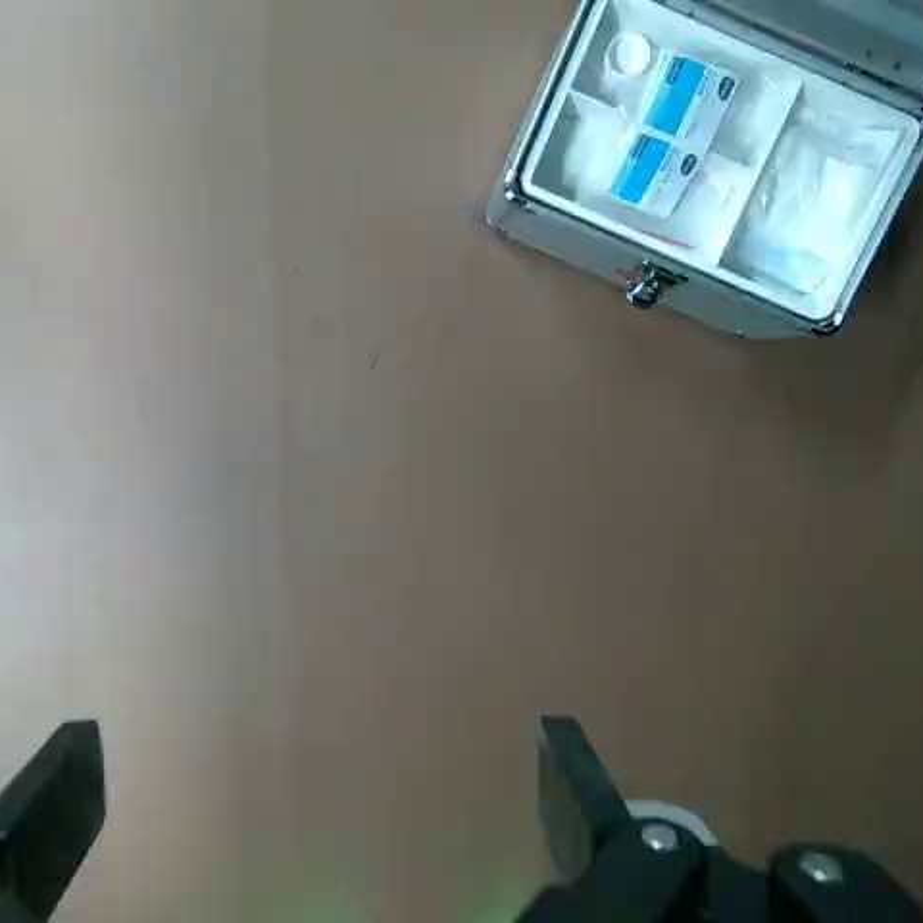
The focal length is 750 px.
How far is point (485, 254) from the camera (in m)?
0.616
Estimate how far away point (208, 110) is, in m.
0.608
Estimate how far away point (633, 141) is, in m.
0.501
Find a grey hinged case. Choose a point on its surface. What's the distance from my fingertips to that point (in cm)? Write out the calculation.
Where the fingertips would meet: pixel (327, 725), depth ≈ 15.6 cm
Grey hinged case: pixel (718, 154), depth ≈ 50.3 cm
Forward = object depth − fingertip depth = 50.3 − 15.6 = 34.7 cm
Right of the fingertips ≈ 24.7 cm
Down from the fingertips ≈ -26.6 cm
Total distance = √(forward² + right² + down²) = √(34.7² + 24.7² + (-26.6)²) = 50.2 cm
